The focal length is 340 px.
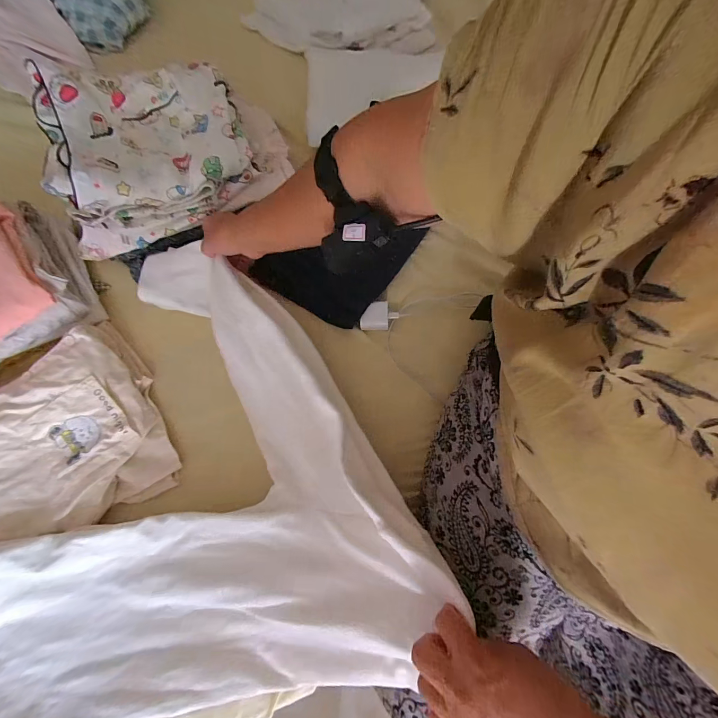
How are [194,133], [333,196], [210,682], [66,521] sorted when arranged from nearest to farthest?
1. [333,196]
2. [210,682]
3. [66,521]
4. [194,133]

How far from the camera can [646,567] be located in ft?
0.579

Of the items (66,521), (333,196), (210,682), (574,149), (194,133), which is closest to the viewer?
(574,149)

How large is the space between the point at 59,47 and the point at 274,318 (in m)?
0.805

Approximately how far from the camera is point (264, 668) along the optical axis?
0.385 m

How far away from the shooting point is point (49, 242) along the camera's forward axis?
0.536m

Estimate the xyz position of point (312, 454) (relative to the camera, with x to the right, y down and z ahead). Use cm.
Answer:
(-5.7, 11.6, 41.9)

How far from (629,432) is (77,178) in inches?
23.82

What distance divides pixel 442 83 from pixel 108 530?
550 millimetres

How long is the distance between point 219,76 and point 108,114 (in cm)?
17.2

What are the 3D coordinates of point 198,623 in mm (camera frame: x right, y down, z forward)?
(-191, 314, 407)

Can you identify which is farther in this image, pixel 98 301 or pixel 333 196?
pixel 98 301

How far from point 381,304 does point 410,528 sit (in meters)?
0.312

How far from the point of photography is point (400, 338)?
1.746 ft

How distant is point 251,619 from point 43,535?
0.933 feet

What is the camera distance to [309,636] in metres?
0.362

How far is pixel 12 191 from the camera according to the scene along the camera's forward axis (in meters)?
0.603

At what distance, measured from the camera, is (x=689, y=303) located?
124 mm

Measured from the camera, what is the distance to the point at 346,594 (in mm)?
353

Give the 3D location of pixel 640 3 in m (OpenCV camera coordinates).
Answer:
(0.088, -0.111, 0.107)

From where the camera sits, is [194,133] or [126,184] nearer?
[126,184]

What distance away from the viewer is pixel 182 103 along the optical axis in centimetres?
51.3
